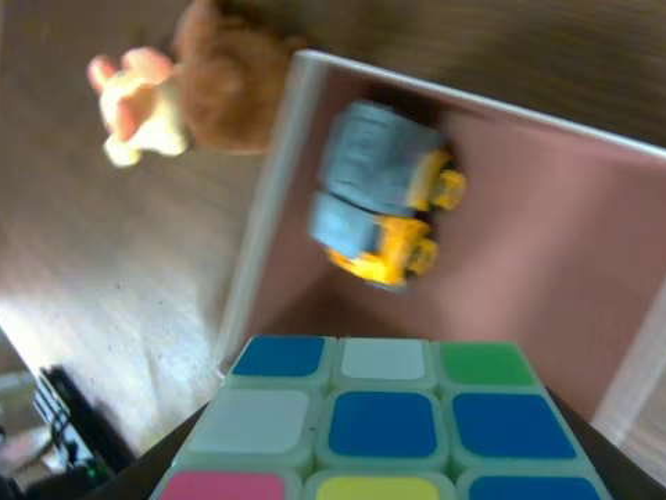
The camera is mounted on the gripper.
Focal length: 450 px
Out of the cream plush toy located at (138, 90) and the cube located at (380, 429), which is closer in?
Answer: the cube
